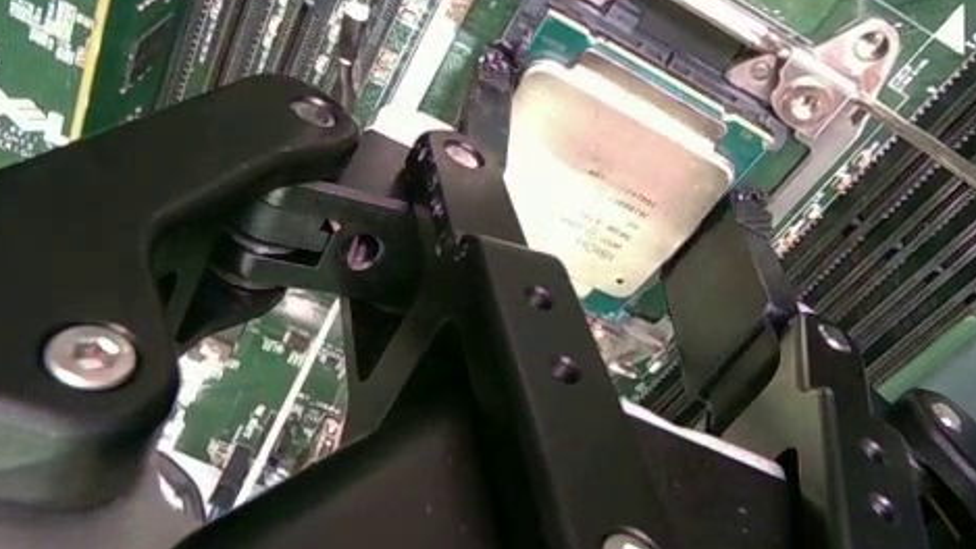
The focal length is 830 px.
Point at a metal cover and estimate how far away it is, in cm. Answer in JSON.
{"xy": [619, 171], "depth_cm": 14.5}
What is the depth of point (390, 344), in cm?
10.5
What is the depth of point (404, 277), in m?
0.109
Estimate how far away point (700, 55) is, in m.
0.141
